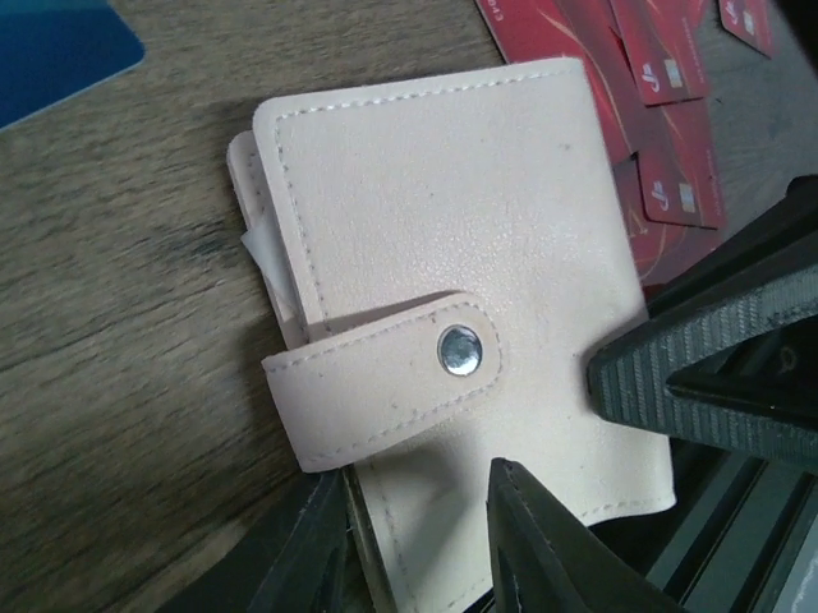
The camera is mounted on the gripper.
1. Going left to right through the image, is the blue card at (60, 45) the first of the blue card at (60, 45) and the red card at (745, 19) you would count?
Yes.
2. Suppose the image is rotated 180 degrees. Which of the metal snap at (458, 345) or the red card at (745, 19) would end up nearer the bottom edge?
The red card.
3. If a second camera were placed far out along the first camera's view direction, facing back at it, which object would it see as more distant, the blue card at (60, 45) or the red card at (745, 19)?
The blue card.
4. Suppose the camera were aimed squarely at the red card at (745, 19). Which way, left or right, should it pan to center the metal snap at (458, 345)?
Left.
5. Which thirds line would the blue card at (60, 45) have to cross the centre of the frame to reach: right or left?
Right.
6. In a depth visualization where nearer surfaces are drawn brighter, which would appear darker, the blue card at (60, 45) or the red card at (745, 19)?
The red card.
